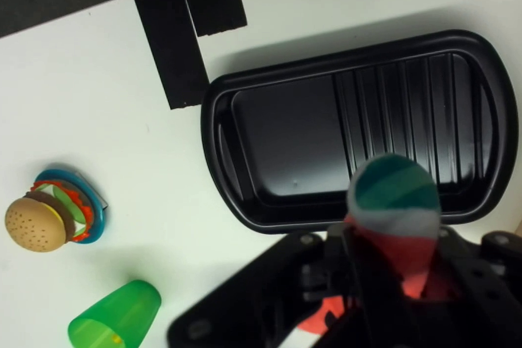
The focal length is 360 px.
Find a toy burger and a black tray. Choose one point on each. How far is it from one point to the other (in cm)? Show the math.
Toy burger: pixel (53, 210), depth ~ 38.5 cm
Black tray: pixel (294, 137), depth ~ 33.5 cm
Offset across the image ~ 26.9 cm
Depth offset = 38.5 - 33.5 = 5.0 cm
Straight-line distance = sqrt(offset across the image**2 + depth offset**2) = sqrt(26.9**2 + 5.0**2) = 27.4 cm
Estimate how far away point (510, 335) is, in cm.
7.4
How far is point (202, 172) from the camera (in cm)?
37.6
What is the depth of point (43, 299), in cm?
52.7
